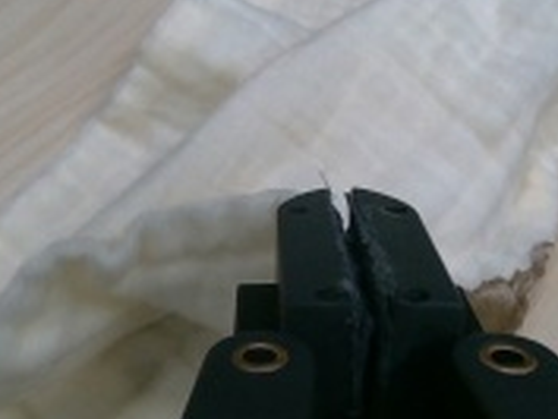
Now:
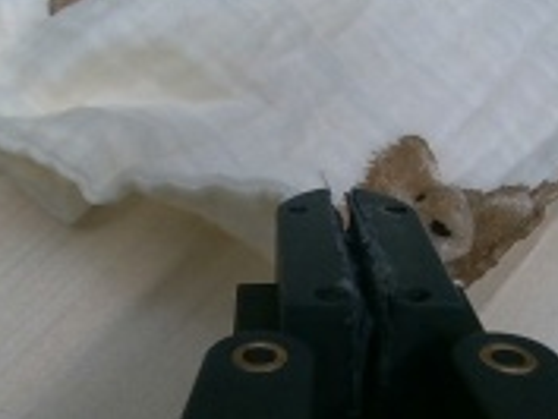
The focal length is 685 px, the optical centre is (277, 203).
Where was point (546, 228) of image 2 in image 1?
out of view
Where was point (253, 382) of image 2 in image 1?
on the gripper
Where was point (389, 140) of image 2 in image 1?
out of view
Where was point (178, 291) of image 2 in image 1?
out of view
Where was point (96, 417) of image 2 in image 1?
out of view
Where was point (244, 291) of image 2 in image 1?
on the gripper
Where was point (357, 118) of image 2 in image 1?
out of view
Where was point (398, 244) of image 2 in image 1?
on the gripper
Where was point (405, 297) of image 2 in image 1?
on the gripper
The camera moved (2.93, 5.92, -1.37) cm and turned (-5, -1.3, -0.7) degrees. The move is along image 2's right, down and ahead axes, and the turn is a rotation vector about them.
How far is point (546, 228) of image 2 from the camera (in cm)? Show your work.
In image 1: out of view, so can't triangulate
Depth by eye ~ 16.6 cm
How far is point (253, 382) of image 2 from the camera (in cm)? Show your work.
In image 1: it moves with the camera, so can't triangulate
Depth by eye ~ 6.8 cm
